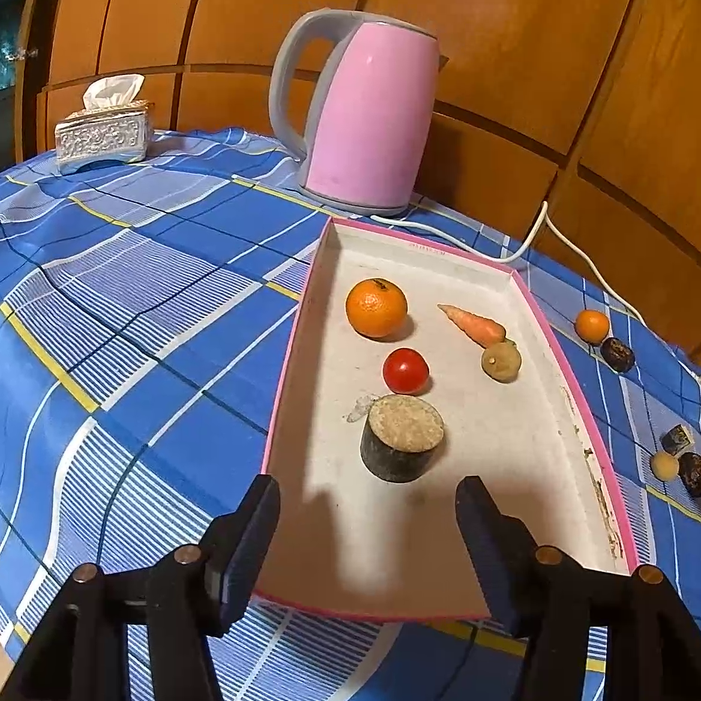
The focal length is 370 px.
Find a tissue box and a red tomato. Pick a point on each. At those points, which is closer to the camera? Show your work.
Tissue box: pixel (100, 132), depth ≈ 36.3 cm
Red tomato: pixel (404, 368), depth ≈ 20.4 cm
Depths: 20.4 < 36.3
Answer: red tomato
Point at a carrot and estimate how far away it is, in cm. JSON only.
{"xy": [481, 330], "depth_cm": 26.7}
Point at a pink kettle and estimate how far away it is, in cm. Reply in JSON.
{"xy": [370, 107], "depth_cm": 30.7}
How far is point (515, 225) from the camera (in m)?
0.505
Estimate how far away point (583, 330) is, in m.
0.354
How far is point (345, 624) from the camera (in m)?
0.130
